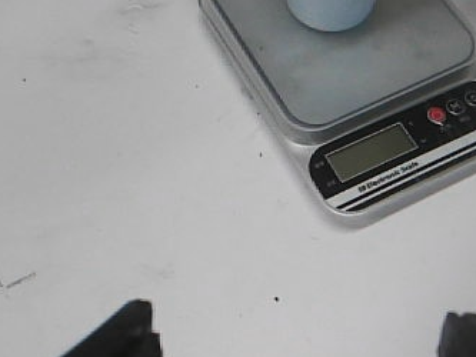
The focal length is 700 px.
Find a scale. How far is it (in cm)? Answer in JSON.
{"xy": [389, 109], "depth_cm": 43.0}
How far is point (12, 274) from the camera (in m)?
0.396
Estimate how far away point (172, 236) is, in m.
0.411
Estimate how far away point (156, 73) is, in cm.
46.9
